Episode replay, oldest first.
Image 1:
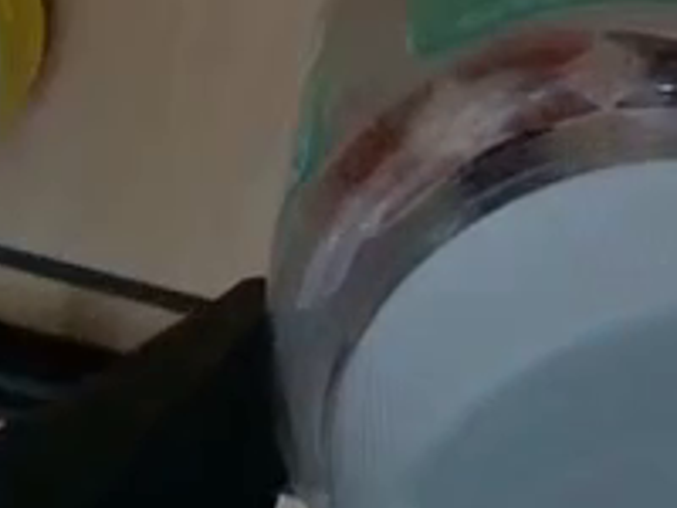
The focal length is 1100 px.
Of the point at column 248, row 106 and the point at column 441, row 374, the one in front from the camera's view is the point at column 441, row 374.
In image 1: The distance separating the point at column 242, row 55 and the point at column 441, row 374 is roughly 17.6 cm.
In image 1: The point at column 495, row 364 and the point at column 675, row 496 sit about 1.6 cm from each other.
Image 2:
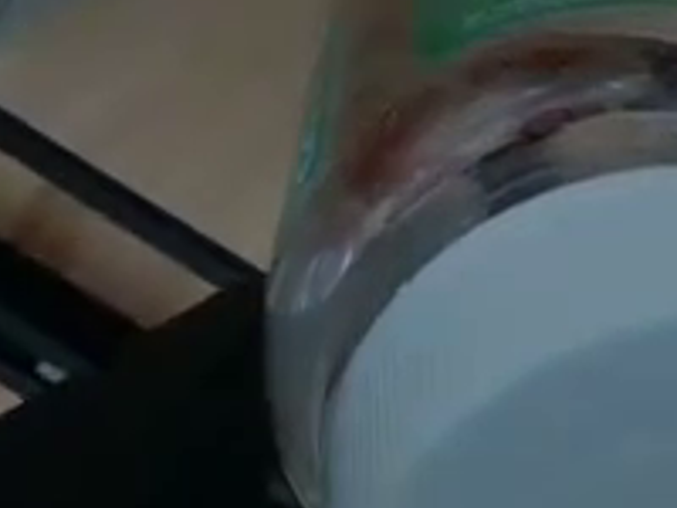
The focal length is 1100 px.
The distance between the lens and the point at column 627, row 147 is 8.0 cm.
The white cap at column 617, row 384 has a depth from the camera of 6.8 cm.
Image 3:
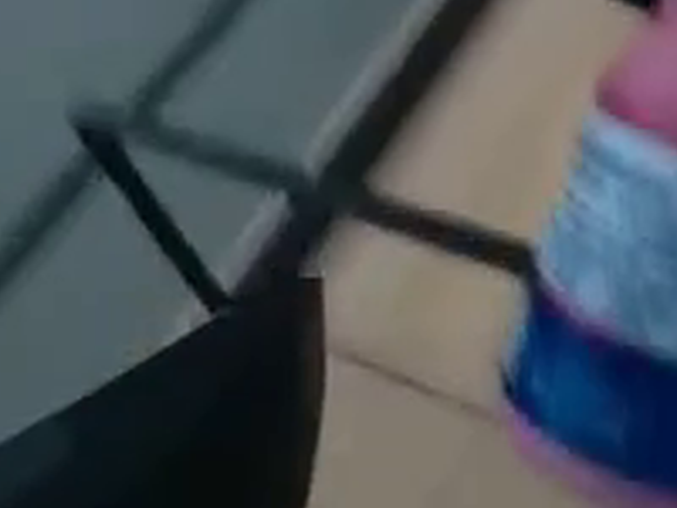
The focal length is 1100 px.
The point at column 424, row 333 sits 51.1 cm from the camera.
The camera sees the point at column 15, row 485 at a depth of 7.1 cm.
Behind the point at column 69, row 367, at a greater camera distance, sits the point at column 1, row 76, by 42.4 cm.
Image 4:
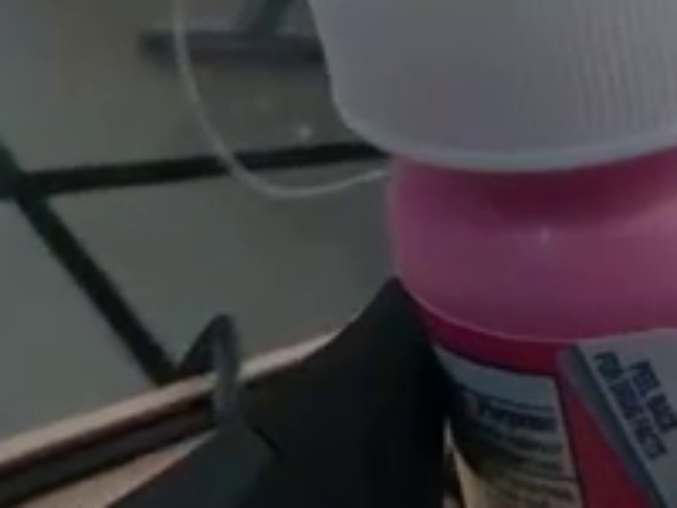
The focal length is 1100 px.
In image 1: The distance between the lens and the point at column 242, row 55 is 24.1 cm.
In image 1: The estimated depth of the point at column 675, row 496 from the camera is 7.3 cm.
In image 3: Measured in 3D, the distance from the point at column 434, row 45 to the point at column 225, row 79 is 137.2 cm.
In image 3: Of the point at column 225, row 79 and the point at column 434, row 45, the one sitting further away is the point at column 225, row 79.
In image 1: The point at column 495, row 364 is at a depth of 7.2 cm.
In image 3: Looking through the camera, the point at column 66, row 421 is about 8.0 cm away.
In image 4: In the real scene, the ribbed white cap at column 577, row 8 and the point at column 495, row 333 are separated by 2.7 cm, point to point.
